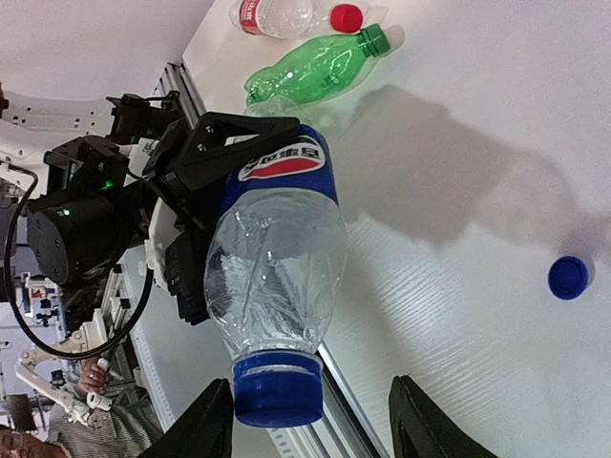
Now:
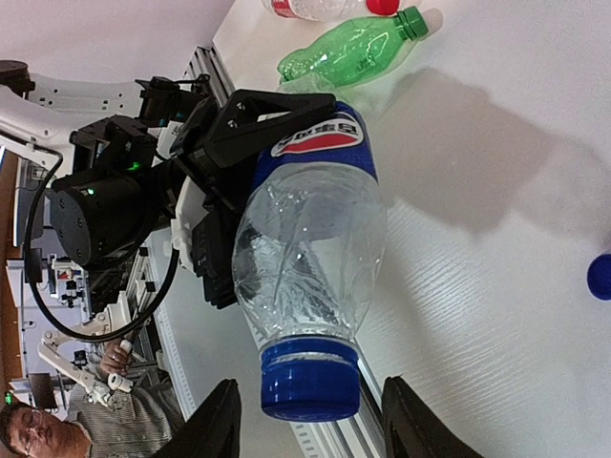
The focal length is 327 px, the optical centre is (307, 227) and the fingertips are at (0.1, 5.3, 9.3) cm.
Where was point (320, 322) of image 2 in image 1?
[285, 338]
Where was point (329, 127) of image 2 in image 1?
[293, 151]
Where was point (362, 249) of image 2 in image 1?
[323, 269]
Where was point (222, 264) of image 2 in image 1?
[195, 284]
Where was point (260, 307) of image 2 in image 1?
[230, 325]
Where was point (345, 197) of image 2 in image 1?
[306, 223]
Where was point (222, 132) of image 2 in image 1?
[192, 155]
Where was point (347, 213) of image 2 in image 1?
[308, 237]
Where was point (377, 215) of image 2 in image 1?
[337, 236]
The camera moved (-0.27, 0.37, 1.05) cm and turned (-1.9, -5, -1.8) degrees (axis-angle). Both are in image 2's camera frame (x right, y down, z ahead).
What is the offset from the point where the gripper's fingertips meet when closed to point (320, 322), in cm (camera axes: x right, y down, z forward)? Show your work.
Match in image 1: (285, 338)
Lens distortion: small
Corrected for the turn = (285, 338) rotated by (1.9, 5, 1.8) degrees = (310, 325)
Shift in x = 310 - 320 = -10 px
Pixels from centre = 310 - 307 = 3 px
Depth = (focal length × move right - pixels from centre × move ahead) / shift = (327 × (-0.27) - 3 × 1.05) / (-10) = (-88.29 - 3.15) / (-10) = -91.44 / (-10) = 9.1 cm
Right of the camera = (x - centre x) × depth / focal length = (320 - 307) × 9.1 / 327 = 0.4 cm
Down from the camera = (y - centre y) × depth / focal length = (322 - 227) × 9.1 / 327 = 2.6 cm
From the fingertips = (right, down, depth) - fingertips = (0.4, 2.6, 9.1) - (0.1, 5.3, 9.3) = (0.3, -2.7, -0.2) cm
Would the fingertips close on that exact spot? no
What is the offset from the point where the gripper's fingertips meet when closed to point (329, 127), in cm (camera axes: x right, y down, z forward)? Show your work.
Match in image 1: (293, 151)
Lens distortion: too large to triangulate
Depth by eye ≈ 16.5 cm
Right of the camera ≈ 1.2 cm
Down from the camera ≈ -5.3 cm
From the fingertips = (right, down, depth) - fingertips = (1.2, -5.3, 16.5) - (0.1, 5.3, 9.3) = (1.1, -10.6, 7.2) cm
Would the fingertips close on that exact spot? no
